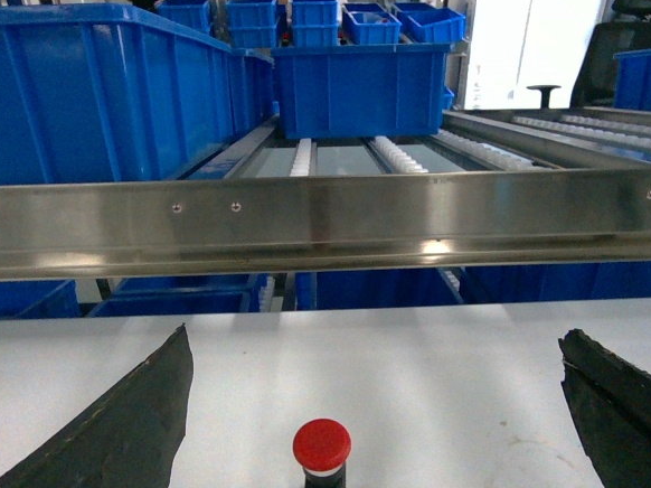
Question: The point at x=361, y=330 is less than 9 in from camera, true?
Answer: no

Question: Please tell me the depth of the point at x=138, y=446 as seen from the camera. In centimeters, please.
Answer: The camera is 7.7 cm from the point at x=138, y=446.

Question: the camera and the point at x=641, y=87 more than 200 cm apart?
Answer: no

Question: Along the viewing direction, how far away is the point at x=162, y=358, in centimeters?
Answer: Close to 9.0 cm.

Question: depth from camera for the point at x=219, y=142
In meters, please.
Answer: Roughly 0.750 m from the viewpoint.

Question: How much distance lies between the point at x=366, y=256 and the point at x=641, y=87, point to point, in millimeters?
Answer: Approximately 1168 mm.

